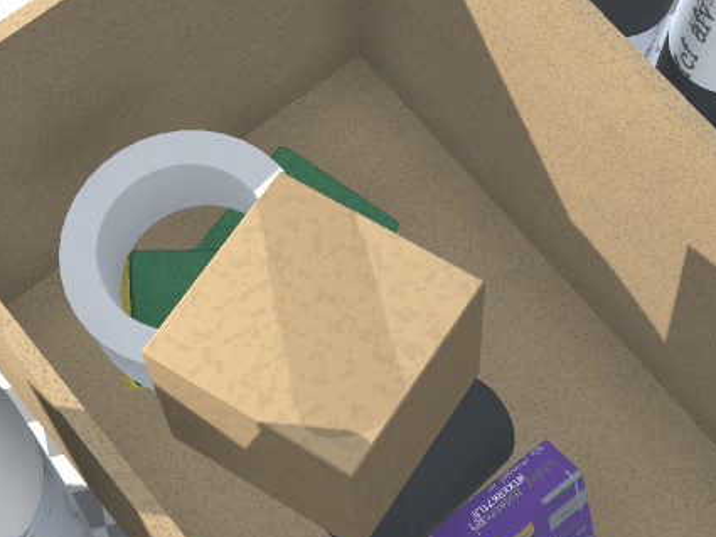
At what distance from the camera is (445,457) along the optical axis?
0.70 metres

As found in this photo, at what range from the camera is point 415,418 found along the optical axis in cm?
59.9

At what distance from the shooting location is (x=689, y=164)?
64.5cm

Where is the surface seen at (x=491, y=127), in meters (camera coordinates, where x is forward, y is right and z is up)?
(0.791, 0.064, 0.068)

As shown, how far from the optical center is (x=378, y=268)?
59.4 cm

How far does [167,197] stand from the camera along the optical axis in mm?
738

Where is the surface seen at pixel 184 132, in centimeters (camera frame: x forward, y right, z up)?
(71.4, -7.6, 5.9)

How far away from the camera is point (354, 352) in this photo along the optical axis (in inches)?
22.79

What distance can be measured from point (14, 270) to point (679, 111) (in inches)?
13.54

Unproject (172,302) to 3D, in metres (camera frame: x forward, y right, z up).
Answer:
(0.742, -0.084, -0.015)

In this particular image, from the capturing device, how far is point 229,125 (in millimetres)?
840

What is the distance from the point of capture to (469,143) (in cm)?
82.9

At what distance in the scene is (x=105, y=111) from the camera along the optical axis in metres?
0.74

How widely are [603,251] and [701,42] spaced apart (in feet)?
0.40
